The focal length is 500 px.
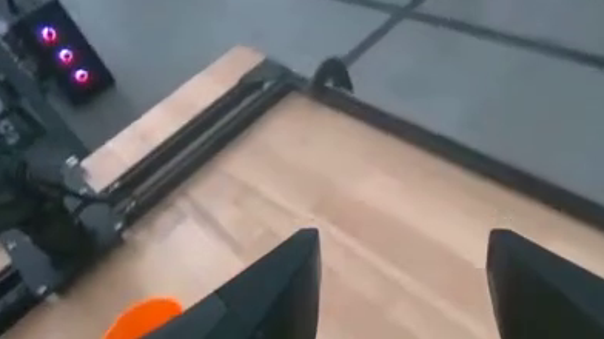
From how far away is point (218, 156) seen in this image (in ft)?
2.357

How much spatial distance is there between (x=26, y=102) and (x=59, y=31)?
1.785 feet

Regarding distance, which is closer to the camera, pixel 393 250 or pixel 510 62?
pixel 393 250

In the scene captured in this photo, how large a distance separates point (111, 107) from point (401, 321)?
2.234m

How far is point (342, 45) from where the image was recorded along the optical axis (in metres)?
2.292

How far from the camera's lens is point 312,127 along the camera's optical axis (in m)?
0.702

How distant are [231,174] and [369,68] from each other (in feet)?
5.391

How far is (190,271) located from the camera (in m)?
0.597

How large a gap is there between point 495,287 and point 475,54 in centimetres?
216.2

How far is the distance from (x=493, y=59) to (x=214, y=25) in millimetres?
1465

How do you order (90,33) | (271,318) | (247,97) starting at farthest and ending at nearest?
(90,33), (247,97), (271,318)

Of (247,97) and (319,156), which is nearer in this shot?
(319,156)

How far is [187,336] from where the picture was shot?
0.214ft

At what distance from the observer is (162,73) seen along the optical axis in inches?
99.72

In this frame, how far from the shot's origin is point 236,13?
2747mm

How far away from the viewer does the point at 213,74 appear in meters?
0.852

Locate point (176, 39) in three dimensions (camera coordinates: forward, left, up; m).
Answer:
(2.728, 0.647, 0.682)

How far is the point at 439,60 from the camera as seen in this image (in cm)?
211.6

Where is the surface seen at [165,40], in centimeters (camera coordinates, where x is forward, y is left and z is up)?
(274.5, 70.6, 67.6)

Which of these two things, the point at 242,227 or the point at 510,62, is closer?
the point at 242,227

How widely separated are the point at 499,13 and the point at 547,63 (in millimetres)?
441

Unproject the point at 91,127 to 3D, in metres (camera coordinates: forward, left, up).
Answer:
(2.379, 0.932, 0.190)

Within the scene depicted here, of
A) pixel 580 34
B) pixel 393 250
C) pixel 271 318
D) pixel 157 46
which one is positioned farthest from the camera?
pixel 157 46
